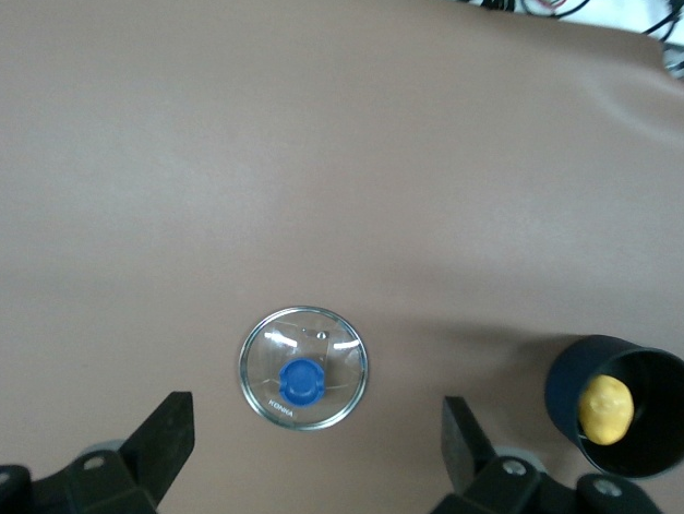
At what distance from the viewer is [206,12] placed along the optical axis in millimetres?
539

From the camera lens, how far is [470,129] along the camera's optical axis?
56.7 centimetres

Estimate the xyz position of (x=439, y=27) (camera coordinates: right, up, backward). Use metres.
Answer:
(0.128, 0.303, -0.556)

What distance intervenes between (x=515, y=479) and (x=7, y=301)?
656 mm

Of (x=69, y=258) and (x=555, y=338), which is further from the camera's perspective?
(x=555, y=338)

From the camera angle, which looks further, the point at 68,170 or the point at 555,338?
the point at 555,338

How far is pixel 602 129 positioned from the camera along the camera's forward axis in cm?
57.6

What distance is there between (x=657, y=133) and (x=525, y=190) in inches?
8.03

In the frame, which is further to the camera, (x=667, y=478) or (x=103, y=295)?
(x=667, y=478)

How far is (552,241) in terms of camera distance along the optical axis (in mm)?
583

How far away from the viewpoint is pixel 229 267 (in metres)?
0.562

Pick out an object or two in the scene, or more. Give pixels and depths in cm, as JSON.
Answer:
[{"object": "lid", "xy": [303, 367], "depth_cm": 52.5}]

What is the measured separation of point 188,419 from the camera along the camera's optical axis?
14.7 cm

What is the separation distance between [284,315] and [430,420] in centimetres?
25.3

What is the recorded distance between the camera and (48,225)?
0.546 metres

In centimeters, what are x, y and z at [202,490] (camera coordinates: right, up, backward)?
(-19.3, -32.3, -57.8)

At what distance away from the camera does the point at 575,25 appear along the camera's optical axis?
0.566 metres

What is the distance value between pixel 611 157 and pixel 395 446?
19.79 inches
